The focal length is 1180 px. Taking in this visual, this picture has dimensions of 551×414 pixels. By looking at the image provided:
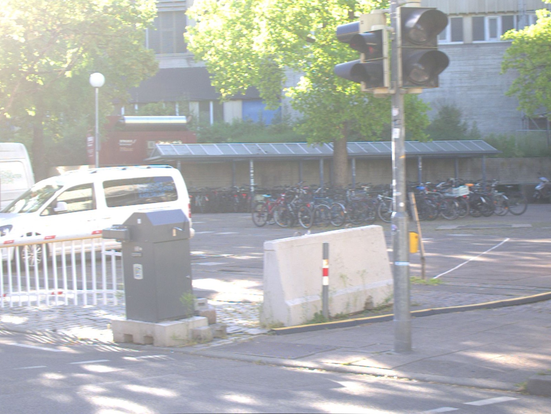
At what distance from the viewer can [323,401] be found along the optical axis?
9076 mm

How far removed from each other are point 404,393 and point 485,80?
180ft

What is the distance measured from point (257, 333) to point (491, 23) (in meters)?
52.1

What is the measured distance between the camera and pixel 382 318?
1347cm

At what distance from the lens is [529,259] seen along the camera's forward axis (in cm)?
2044

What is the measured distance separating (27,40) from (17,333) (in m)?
11.9

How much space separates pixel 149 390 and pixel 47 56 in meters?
18.2

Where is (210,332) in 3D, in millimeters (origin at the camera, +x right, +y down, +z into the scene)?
(-700, 1343, 12773)

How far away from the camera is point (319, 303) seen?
44.3ft

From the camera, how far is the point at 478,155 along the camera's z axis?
53.7 m

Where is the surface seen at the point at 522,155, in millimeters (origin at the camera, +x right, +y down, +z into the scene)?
(11357, -2358, 54365)

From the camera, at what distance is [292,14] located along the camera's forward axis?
121ft

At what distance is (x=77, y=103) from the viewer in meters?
40.4

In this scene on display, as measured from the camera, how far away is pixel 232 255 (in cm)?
2395

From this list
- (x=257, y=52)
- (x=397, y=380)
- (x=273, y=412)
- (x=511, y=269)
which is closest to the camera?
(x=273, y=412)

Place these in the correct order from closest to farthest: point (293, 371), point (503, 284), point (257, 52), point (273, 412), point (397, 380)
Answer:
point (273, 412) → point (397, 380) → point (293, 371) → point (503, 284) → point (257, 52)

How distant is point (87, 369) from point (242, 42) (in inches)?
1092

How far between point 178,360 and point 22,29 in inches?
480

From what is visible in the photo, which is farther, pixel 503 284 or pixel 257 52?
pixel 257 52

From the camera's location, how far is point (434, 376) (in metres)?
10.0

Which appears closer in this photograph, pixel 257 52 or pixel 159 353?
pixel 159 353

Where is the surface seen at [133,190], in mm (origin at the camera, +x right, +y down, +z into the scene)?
(-2882, -321, 23866)

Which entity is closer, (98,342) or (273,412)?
(273,412)
